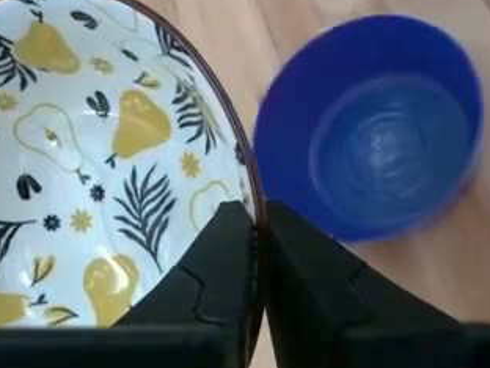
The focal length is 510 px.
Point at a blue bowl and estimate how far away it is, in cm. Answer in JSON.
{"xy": [369, 123], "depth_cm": 29.6}
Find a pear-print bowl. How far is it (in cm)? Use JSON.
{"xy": [66, 162], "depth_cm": 16.0}
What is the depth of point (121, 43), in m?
0.134
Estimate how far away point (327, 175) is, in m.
0.303
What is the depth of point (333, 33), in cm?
27.7
